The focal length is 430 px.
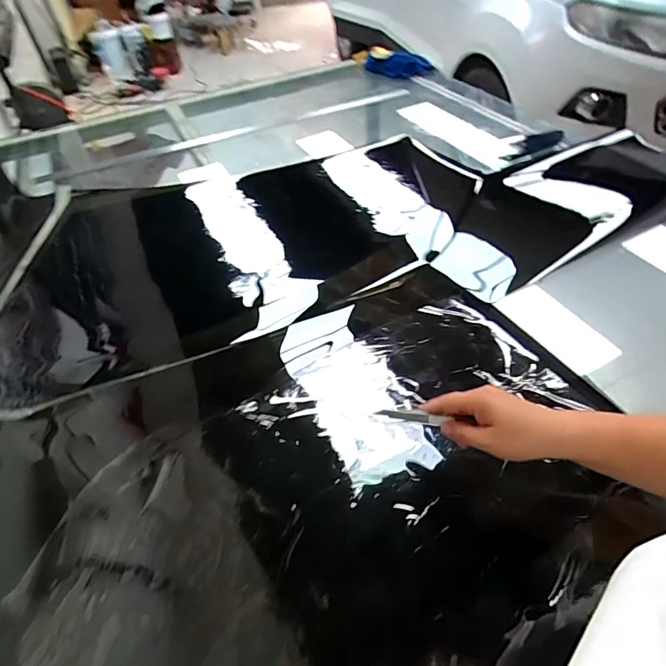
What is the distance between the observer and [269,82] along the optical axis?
132.0cm

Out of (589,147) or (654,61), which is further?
(654,61)

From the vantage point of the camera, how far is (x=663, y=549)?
0.893 ft

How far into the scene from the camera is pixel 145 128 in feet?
4.377

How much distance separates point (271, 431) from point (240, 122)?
1.276 metres

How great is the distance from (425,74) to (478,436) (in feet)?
3.834

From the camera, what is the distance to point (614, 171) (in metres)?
1.045

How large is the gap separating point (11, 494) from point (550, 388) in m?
0.896

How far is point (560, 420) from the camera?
40.0 cm

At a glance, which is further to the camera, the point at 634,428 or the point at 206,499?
the point at 206,499

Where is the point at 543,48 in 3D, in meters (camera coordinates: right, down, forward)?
(0.899, -1.215, 1.840)

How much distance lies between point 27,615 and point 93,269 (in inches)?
30.67

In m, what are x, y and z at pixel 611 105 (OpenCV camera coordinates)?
(0.999, -0.818, 1.546)

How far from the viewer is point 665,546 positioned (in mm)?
274

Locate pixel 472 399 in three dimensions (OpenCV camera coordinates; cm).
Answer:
(13.7, 6.6, 42.5)

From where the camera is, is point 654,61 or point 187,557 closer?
point 187,557

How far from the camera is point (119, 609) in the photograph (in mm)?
416

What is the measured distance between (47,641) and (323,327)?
440 mm

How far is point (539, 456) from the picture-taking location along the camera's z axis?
0.393m

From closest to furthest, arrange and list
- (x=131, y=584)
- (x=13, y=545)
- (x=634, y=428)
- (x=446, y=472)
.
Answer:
1. (x=634, y=428)
2. (x=131, y=584)
3. (x=446, y=472)
4. (x=13, y=545)

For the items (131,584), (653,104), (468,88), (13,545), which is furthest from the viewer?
(653,104)

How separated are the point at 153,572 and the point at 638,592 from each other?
1.351ft

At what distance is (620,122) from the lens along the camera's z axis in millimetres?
1578
